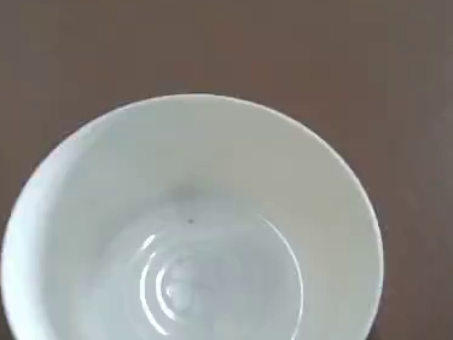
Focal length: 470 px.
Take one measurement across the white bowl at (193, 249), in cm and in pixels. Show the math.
True span ≈ 11.4 cm
Edges: (1, 268), (382, 268)
Apparent span = 382 - 1 = 381 px
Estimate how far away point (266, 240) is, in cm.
18.6
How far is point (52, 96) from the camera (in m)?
0.235
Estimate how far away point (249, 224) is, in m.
0.190
